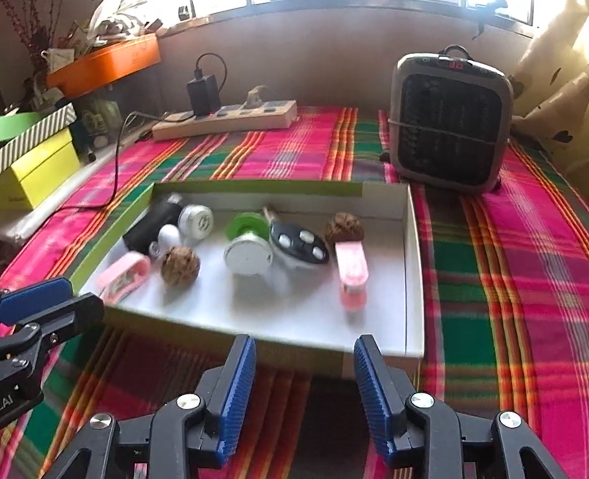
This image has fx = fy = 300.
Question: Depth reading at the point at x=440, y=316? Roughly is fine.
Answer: The distance between the lens and the point at x=440, y=316 is 176 mm.

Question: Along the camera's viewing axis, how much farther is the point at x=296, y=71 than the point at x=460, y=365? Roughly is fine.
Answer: The front-to-back separation from the point at x=460, y=365 back to the point at x=296, y=71 is 393 mm.

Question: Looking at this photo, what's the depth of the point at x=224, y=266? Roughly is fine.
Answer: The point at x=224, y=266 sits 228 mm from the camera.

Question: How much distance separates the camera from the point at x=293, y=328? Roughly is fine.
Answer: The point at x=293, y=328 is at a depth of 181 mm.

